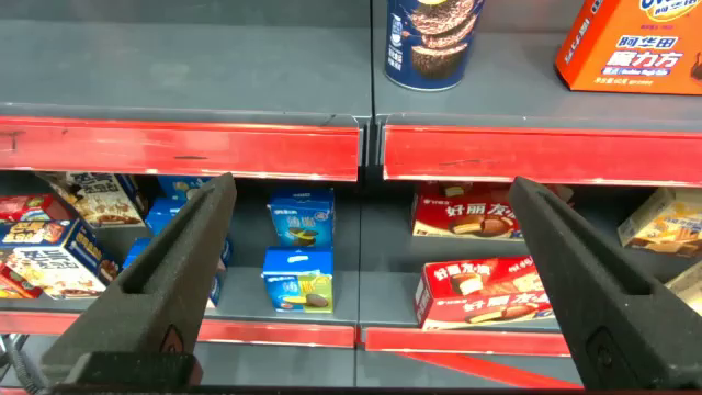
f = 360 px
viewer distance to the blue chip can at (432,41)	24.9 cm.
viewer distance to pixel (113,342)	6.4 cm.
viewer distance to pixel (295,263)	47.7 cm.
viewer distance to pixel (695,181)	26.5 cm.
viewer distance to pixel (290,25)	34.3 cm.
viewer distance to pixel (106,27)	36.4 cm.
